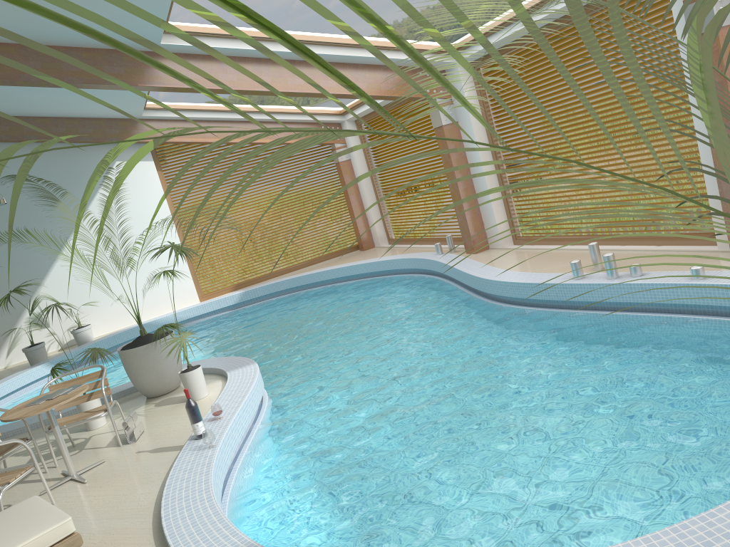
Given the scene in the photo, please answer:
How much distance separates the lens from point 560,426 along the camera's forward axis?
446 centimetres

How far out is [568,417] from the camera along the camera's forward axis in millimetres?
4568

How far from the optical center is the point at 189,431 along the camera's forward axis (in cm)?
578

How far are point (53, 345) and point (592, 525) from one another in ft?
40.7

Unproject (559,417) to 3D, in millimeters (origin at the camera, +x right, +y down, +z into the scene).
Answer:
(1412, 1050, 4597)

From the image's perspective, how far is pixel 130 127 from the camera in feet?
43.1

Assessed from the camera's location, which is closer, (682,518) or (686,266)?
(682,518)

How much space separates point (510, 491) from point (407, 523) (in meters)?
0.66

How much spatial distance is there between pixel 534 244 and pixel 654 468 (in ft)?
21.5

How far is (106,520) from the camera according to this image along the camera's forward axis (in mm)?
4410

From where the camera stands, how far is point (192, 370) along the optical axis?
6693mm

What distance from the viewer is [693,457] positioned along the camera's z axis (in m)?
3.65

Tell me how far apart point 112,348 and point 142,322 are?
2.81 ft

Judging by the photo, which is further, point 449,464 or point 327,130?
point 449,464

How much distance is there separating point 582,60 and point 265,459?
6.35 meters

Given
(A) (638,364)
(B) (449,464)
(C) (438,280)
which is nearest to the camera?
(B) (449,464)

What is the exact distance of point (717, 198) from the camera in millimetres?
1042

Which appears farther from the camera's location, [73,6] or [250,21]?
[250,21]

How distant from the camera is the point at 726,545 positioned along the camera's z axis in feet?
8.00

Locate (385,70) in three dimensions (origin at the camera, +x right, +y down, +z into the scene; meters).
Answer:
(0.32, -3.17, 9.87)

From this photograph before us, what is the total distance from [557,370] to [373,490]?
2.07 meters

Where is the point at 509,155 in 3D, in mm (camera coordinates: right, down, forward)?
(2341, -1913, 10252)

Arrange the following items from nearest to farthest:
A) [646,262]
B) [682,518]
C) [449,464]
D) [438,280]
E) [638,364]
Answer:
[682,518], [449,464], [638,364], [646,262], [438,280]
